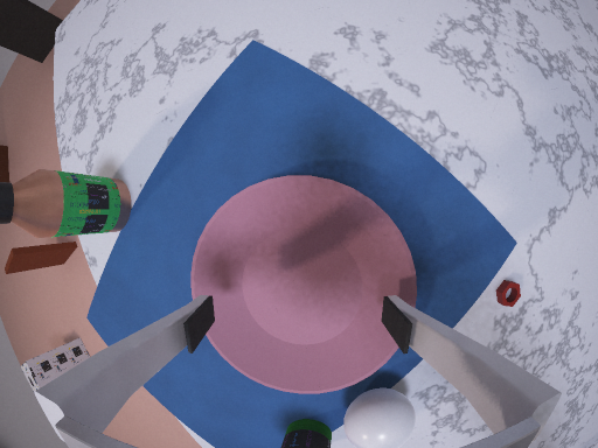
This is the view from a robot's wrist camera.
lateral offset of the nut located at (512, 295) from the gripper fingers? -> 0.18 m to the right to line up with the nut located at (512, 295).
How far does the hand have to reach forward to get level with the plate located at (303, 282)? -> I'd say 0.04 m.
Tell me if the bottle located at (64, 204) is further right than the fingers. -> No
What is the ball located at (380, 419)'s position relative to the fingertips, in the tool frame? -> The move is 0.06 m to the right, 0.08 m down and 0.02 m back.
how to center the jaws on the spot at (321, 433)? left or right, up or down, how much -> The move is 0.02 m to the right and 0.13 m down.
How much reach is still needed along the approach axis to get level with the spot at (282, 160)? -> Roughly 0.05 m ahead of the tips.
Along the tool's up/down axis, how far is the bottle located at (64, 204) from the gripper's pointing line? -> Nudge it 0.07 m up.
